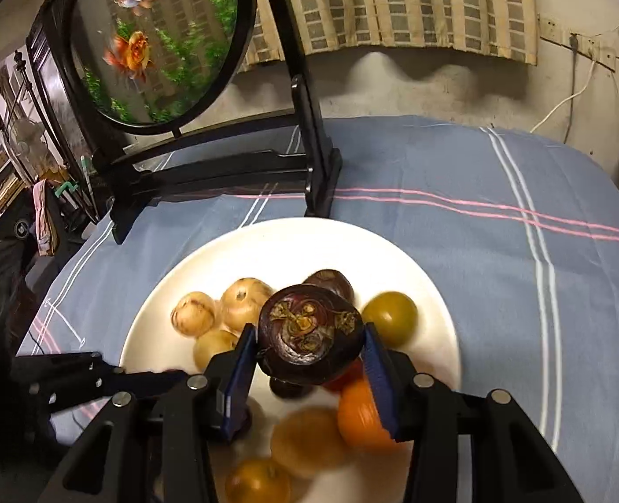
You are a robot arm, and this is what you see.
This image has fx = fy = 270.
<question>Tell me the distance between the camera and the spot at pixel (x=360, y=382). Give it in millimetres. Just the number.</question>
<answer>132</answer>
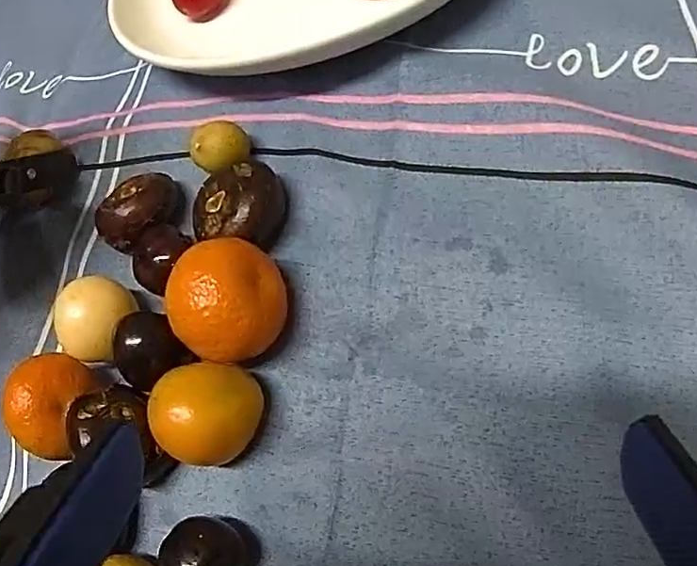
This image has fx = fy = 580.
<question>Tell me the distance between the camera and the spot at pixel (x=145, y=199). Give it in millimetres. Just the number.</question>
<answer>249</answer>
